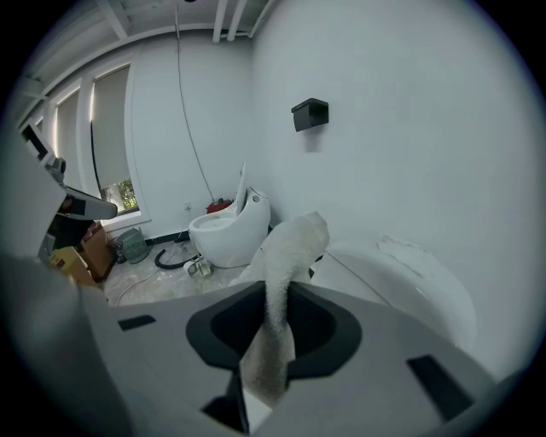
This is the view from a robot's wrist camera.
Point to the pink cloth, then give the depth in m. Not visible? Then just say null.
null
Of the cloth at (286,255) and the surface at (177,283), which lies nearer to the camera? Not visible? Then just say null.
The cloth at (286,255).
